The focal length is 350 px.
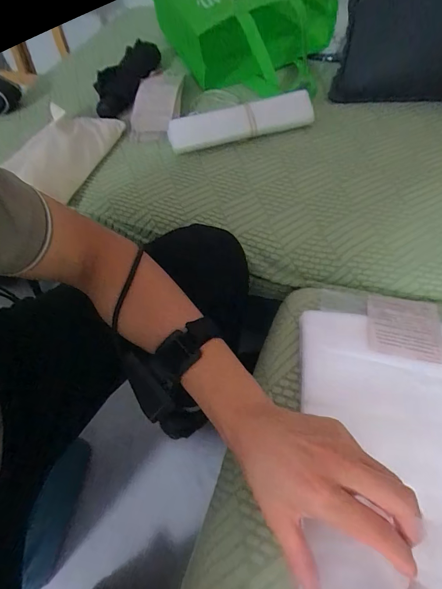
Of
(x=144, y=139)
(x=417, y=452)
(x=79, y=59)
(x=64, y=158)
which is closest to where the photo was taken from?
(x=417, y=452)

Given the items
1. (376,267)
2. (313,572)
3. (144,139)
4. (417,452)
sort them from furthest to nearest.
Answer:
(144,139)
(376,267)
(417,452)
(313,572)

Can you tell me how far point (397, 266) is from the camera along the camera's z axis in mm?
470

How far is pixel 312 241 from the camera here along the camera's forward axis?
500 millimetres

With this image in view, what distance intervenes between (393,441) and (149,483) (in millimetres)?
589

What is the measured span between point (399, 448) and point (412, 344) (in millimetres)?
114

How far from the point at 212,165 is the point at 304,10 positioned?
32.4cm

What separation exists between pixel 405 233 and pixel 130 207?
0.423m

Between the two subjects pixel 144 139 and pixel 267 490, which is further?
pixel 144 139

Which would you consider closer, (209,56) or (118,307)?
(118,307)

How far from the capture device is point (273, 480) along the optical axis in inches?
10.94

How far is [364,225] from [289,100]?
0.890ft

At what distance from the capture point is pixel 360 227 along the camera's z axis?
0.501 m

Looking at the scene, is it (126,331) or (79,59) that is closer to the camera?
(126,331)

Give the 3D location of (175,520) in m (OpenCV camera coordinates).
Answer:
(-0.093, 0.464, 0.717)

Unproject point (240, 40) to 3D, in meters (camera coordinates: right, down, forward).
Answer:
(0.037, -0.467, 0.642)

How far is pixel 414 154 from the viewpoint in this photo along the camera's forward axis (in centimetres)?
56.2

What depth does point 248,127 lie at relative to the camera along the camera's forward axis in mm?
609

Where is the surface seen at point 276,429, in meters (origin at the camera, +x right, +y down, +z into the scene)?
(0.047, 0.116, 0.299)

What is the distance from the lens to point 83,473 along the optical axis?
74.4cm

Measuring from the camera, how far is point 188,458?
2.524 ft

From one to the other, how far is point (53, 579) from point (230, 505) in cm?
53.0

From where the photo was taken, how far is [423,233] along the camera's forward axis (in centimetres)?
48.8
